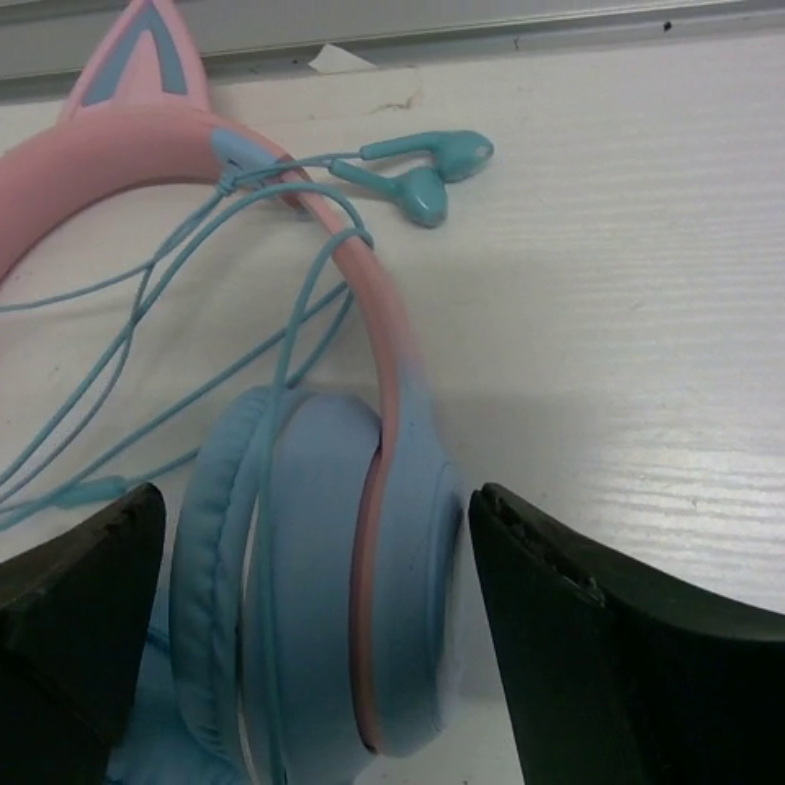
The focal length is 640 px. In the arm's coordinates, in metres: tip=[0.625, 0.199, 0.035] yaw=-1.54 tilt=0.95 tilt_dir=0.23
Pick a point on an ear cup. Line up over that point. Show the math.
Ear cup: pixel (224, 483)
Spot straight below the gripper: (308, 501)
Gap right in the image ≈ -0.011 m
Gap up in the image ≈ 0.004 m
Image right, in the arm's axes = (cos(yaw), sin(yaw)) = (cos(-1.54), sin(-1.54)) = (0.031, -1.000)
Image up, in the arm's axes = (-sin(yaw), cos(yaw)) = (1.000, 0.031)
Move = gap right × image right + gap up × image up = -0.011 × (0.031, -1.000) + 0.004 × (1.000, 0.031) = (0.004, 0.011) m
Target = tip + move = (0.625, 0.199) + (0.004, 0.011) = (0.629, 0.210) m
Length of the move = √(0.004² + 0.011²) = 0.012 m
Lined up to begin with (within 0.02 m)? 0.012 < 0.02, so yes
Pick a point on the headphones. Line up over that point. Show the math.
Headphones: pixel (301, 658)
Spot straight below the gripper: (308, 501)
Gap right in the image ≈ 0.006 m
Gap up in the image ≈ -0.027 m
Image right, in the arm's axes = (cos(yaw), sin(yaw)) = (cos(-1.54), sin(-1.54)) = (0.031, -1.000)
Image up, in the arm's axes = (-sin(yaw), cos(yaw)) = (1.000, 0.031)
Move = gap right × image right + gap up × image up = 0.006 × (0.031, -1.000) + (-0.027) × (1.000, 0.031) = (-0.027, -0.007) m
Target = tip + move = (0.625, 0.199) + (-0.027, -0.007) = (0.598, 0.192) m
Length of the move = √((-0.027)² + (-0.007)²) = 0.028 m
Lined up to begin with (within 0.02 m)? 0.028 ≥ 0.02, so no
